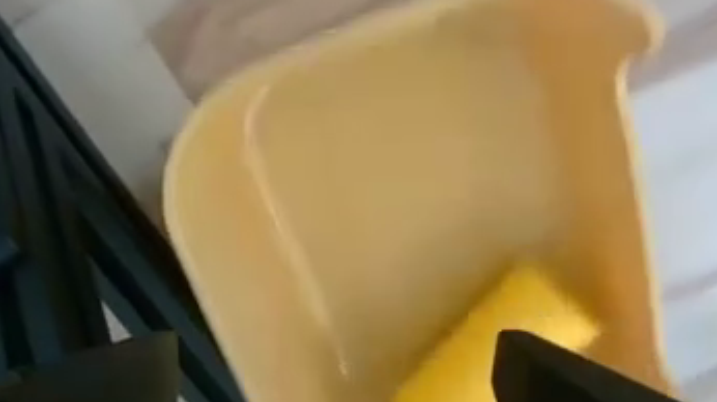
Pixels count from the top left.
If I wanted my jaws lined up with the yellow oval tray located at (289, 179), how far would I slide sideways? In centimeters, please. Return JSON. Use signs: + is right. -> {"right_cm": -0.7}
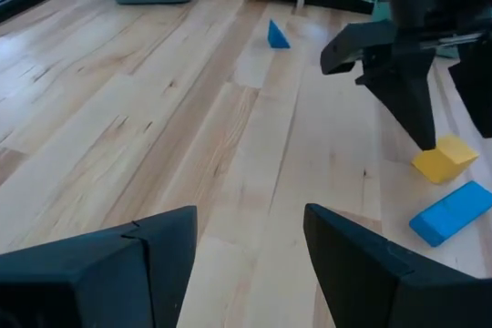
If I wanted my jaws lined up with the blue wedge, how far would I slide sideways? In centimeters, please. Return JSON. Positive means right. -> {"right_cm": 6.9}
